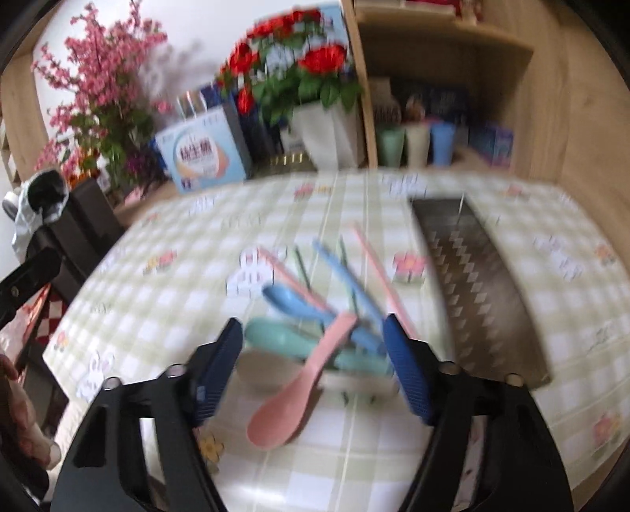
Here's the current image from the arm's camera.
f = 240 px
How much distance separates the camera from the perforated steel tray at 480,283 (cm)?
About 23.9 centimetres.
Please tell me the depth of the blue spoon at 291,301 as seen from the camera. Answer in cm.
About 27.0 centimetres.
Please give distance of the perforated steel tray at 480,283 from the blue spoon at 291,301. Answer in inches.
It's about 8.9 inches.
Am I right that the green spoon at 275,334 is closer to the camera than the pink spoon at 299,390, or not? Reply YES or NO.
NO
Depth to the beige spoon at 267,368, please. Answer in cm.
Close to 21.1 centimetres.
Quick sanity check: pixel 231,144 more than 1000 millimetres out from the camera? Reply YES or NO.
NO
